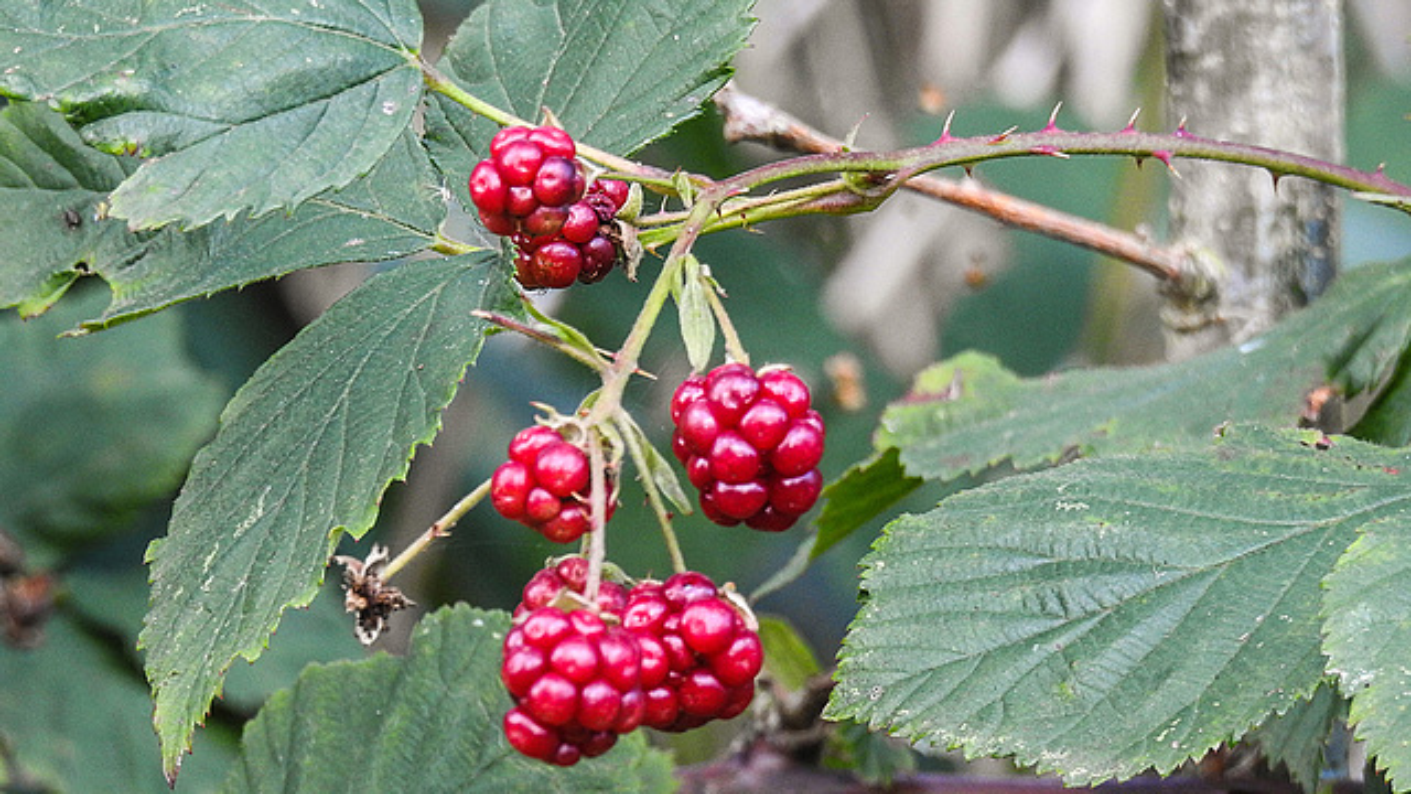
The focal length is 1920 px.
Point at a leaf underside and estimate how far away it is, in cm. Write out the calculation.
Position in the image: (305, 473)
Edges: (155, 720), (464, 256)
Size in pixels = √((464 − 155)² + (720 − 256)²) = 557 px
True size ≈ 5.2 cm
Distance from the camera = focal length × true size / size in pixels = 1920 × 5.2 / 557 = 17.9 cm
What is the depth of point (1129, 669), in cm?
18.1
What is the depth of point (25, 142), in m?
0.212
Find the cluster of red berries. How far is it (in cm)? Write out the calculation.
Position in the image: (622, 662)
Edges: (503, 680), (757, 640)
Size in pixels = √((757 − 503)² + (680 − 640)²) = 257 px
True size ≈ 2.1 cm
Distance from the camera = focal length × true size / size in pixels = 1920 × 2.1 / 257 = 15.7 cm
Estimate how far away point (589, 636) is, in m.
0.155
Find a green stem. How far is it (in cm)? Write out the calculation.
Position in the image: (651, 312)
Edges: (594, 424), (713, 190)
Size in pixels = √((713 − 594)² + (424 − 190)²) = 263 px
True size ≈ 2.3 cm
Distance from the camera = focal length × true size / size in pixels = 1920 × 2.3 / 263 = 16.8 cm
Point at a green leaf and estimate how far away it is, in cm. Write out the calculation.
Position in the image: (1116, 603)
Edges: (834, 691), (1403, 514)
Size in pixels = √((1403 − 834)² + (691 − 514)²) = 596 px
True size ≈ 5.7 cm
Distance from the camera = focal length × true size / size in pixels = 1920 × 5.7 / 596 = 18.4 cm
